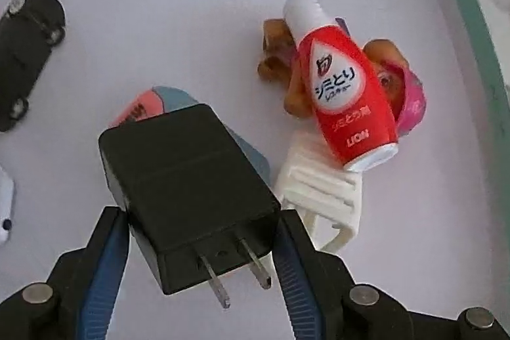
> Viewing this photo the right way up, on which side of the red bottle @ (354, 115) does the black plug adapter @ (197, 204) appear: right or left?
Left
> If paper is unrolled rightward across the image from beyond both, which of the red bottle @ (354, 115) or the black plug adapter @ (197, 204) vanishes under it second?
The red bottle
> In pixel coordinates where y counts downward from the top row, which of the red bottle @ (354, 115) or the black plug adapter @ (197, 204) has the smaller y value?
The red bottle
